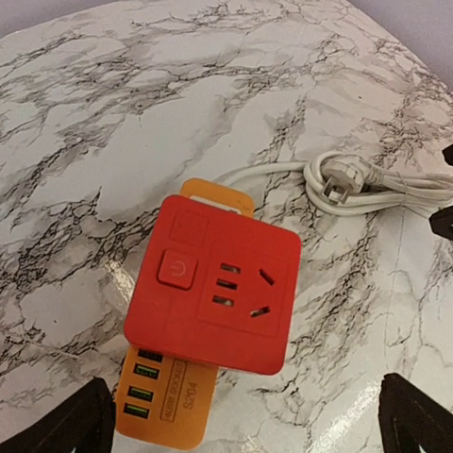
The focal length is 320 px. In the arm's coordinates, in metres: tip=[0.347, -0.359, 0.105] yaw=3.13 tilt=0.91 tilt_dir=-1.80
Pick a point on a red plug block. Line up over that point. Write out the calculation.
Red plug block: pixel (212, 302)
Going straight down, the gripper lands at: (213, 390)
Gap right in the image ≈ -0.010 m
Gap up in the image ≈ 0.033 m
Image right, in the arm's axes = (cos(yaw), sin(yaw)) = (cos(3.13), sin(3.13)) = (-1.000, 0.012)
Image up, in the arm's axes = (-sin(yaw), cos(yaw)) = (-0.012, -1.000)
Move = gap right × image right + gap up × image up = -0.010 × (-1.000, 0.012) + 0.033 × (-0.012, -1.000) = (0.010, -0.033) m
Goal = tip + move = (0.347, -0.359) + (0.010, -0.033) = (0.357, -0.392) m
Length of the move = √(0.010² + (-0.033)²) = 0.034 m
Lined up already (within 0.02 m)? 0.034 ≥ 0.02, so no
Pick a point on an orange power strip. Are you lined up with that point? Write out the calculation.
Orange power strip: pixel (164, 395)
Going straight down, the gripper lands at: (213, 390)
Gap right in the image ≈ -0.025 m
Gap up in the image ≈ -0.004 m
Image right, in the arm's axes = (cos(yaw), sin(yaw)) = (cos(3.13), sin(3.13)) = (-1.000, 0.012)
Image up, in the arm's axes = (-sin(yaw), cos(yaw)) = (-0.012, -1.000)
Move = gap right × image right + gap up × image up = -0.025 × (-1.000, 0.012) + (-0.004) × (-0.012, -1.000) = (0.025, 0.004) m
Goal = tip + move = (0.347, -0.359) + (0.025, 0.004) = (0.372, -0.355) m
Length of the move = √(0.025² + 0.004²) = 0.025 m
Lined up (within 0.02 m)? 0.025 ≥ 0.02, so no
